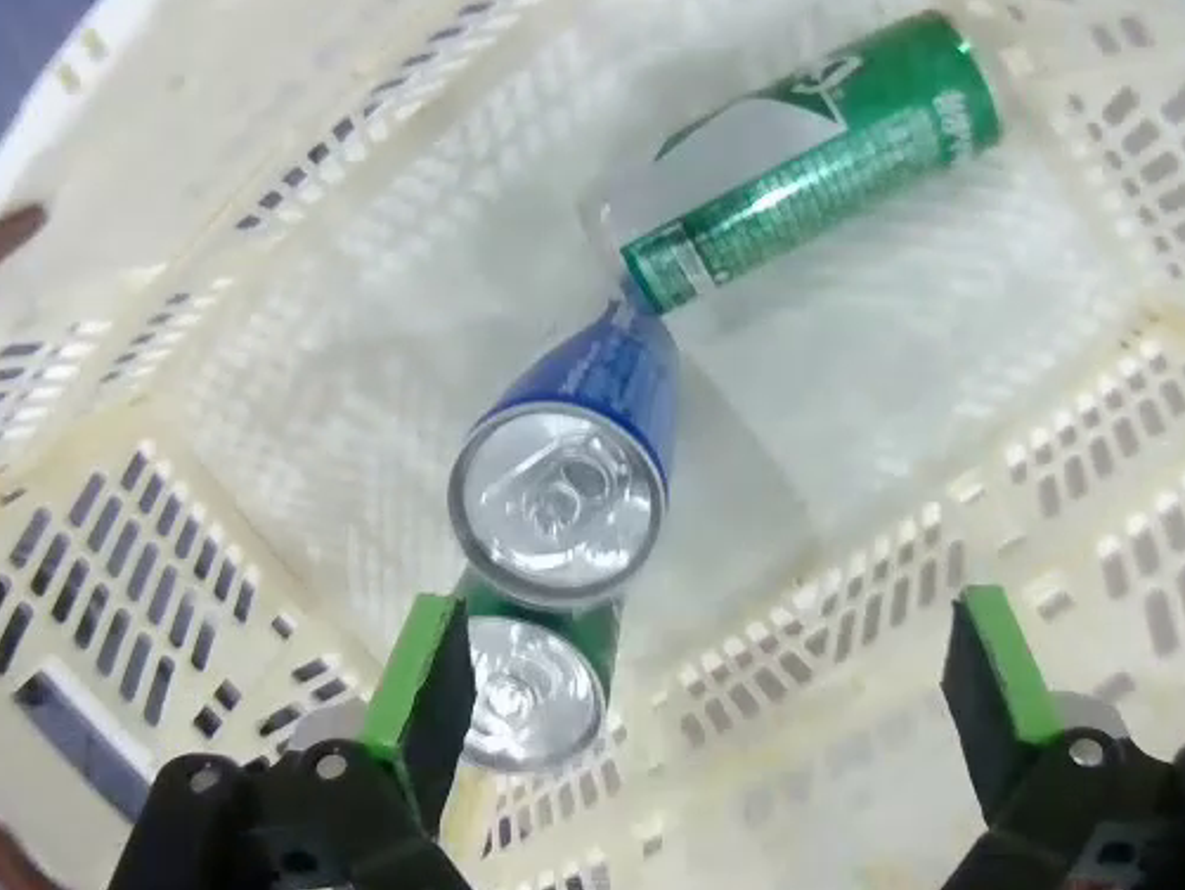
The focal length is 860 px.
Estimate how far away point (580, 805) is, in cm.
29.9
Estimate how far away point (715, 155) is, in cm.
25.8
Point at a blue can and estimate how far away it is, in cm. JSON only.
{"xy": [566, 458], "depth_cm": 18.9}
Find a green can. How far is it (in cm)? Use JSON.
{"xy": [814, 162], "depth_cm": 24.9}
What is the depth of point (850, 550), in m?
0.326
